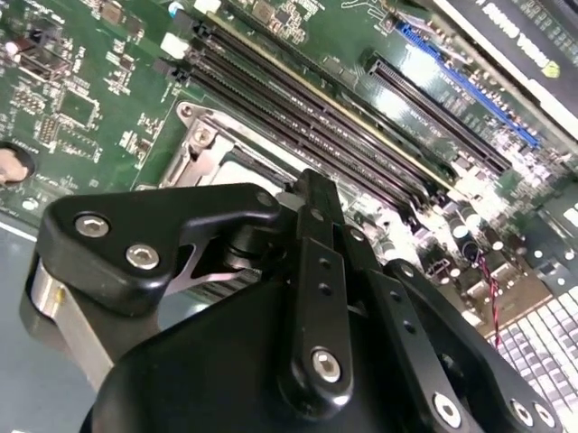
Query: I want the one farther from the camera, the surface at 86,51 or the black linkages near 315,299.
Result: The surface at 86,51, it's more distant.
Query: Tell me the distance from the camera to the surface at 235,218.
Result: Depth: 10.0 centimeters.
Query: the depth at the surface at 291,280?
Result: That's 8.7 centimeters.
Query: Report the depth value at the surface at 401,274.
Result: I'd say 11.2 centimeters.
